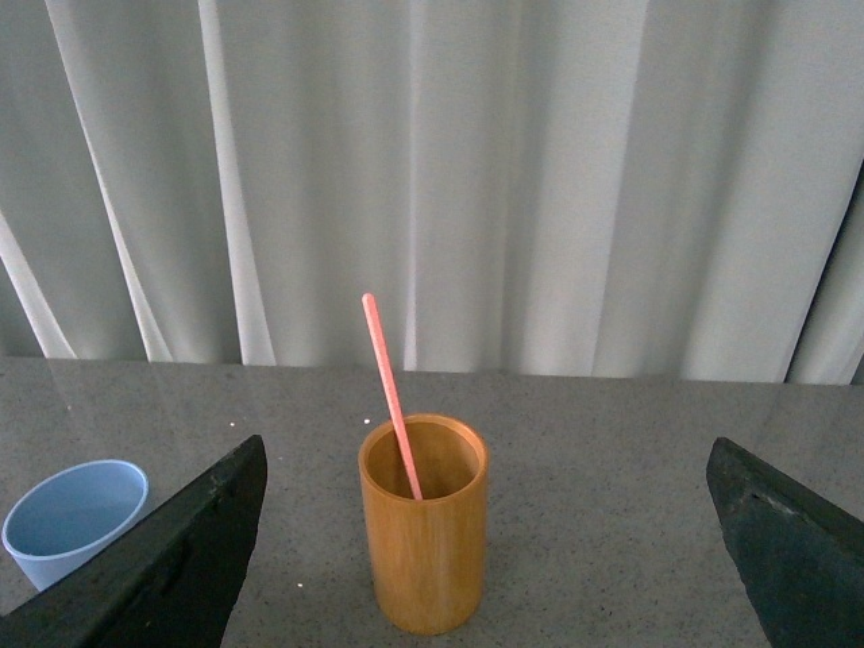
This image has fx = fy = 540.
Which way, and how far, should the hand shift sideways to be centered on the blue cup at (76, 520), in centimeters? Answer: left: 25.7 cm
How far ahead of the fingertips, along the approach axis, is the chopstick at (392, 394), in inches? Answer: roughly 8.4 in
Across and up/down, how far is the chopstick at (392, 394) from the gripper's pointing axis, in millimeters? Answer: left: 36 mm / down: 147 mm
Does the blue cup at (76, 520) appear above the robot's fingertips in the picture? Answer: no
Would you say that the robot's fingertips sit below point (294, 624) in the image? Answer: no
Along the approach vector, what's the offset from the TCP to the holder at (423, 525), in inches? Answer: roughly 5.5 in
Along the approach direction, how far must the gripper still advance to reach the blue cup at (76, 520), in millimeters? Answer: roughly 178 mm
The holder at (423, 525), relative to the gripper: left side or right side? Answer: left
